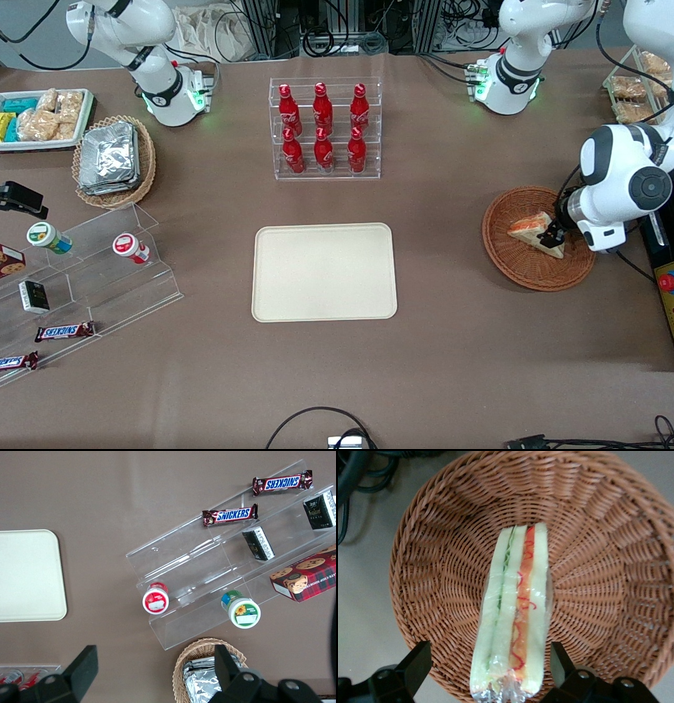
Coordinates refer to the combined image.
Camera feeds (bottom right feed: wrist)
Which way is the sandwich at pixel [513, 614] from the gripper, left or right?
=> Right for the sandwich at pixel [513, 614].
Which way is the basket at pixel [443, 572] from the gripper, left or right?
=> Left for the basket at pixel [443, 572].
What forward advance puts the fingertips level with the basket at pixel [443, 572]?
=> Roughly 10.2 cm ahead of the tips.
